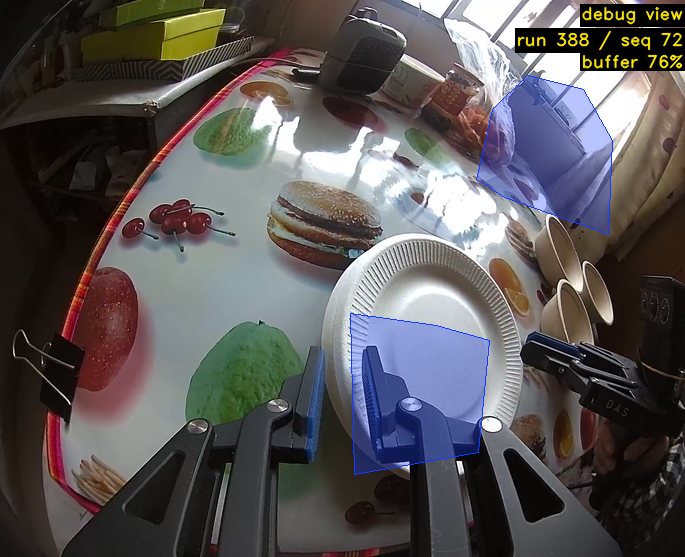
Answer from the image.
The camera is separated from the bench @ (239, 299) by 0.152 m.
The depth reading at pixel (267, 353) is 0.145 m.
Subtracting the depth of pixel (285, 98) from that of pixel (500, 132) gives 0.127 m.
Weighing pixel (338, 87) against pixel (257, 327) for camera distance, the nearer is pixel (257, 327).
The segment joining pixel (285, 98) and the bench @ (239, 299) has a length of 0.275 m.
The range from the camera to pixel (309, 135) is 0.245 m.
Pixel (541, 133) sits 0.537 m from the camera.
